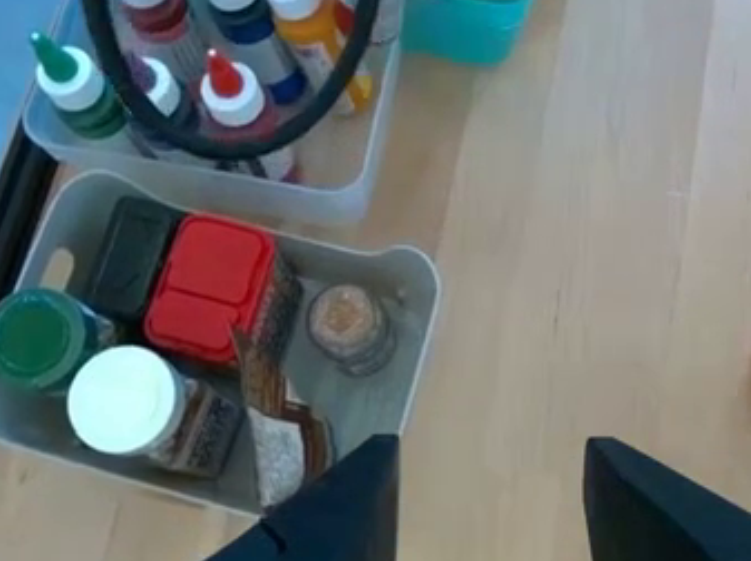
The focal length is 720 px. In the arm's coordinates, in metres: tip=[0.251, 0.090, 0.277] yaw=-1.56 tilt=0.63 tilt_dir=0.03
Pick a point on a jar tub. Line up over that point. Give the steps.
Jar tub: pixel (350, 326)
Spot straight below the gripper: (453, 527)
Error right in the image ~ -0.049 m
Error up in the image ~ 0.094 m
Image right, in the arm's axes = (cos(yaw), sin(yaw)) = (cos(-1.56), sin(-1.56)) = (0.011, -1.000)
Image up, in the arm's axes = (-sin(yaw), cos(yaw)) = (1.000, 0.011)
Move = error right * image right + error up * image up = -0.049 * (0.011, -1.000) + 0.094 * (1.000, 0.011) = (0.093, 0.050) m
Goal = tip + move = (0.251, 0.090) + (0.093, 0.050) = (0.344, 0.140) m
Distance to move = sqrt(0.093**2 + 0.050**2) = 0.106 m
Already lined up (within 0.02 m)? 0.106 >= 0.02, so no
